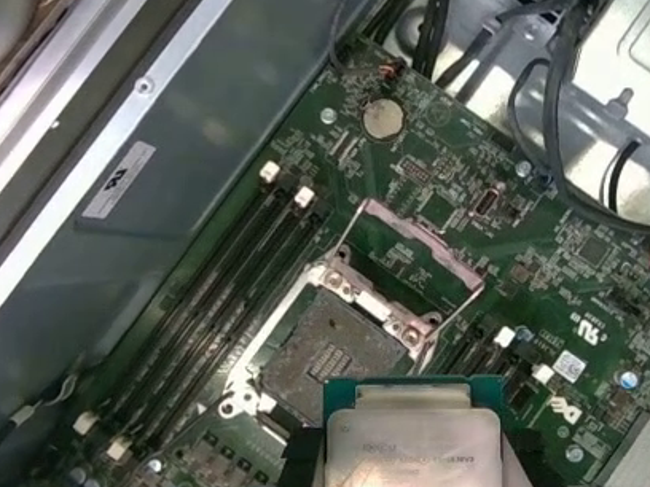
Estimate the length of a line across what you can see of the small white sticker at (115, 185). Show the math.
True size ≈ 3.0 cm
Edges: (92, 217), (147, 144)
Size in pixels = √((147 - 92)² + (217 - 144)²) = 91 px
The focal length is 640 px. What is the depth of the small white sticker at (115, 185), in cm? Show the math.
Depth = focal length · true size / size in pixels = 640 · 3.0 / 91 = 21.1 cm
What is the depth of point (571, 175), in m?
0.328
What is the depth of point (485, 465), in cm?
15.4
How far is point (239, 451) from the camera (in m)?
0.307
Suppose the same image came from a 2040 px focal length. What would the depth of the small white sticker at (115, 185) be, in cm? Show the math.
Depth = focal length · true size / size in pixels = 2040 · 3.0 / 91 = 67.3 cm
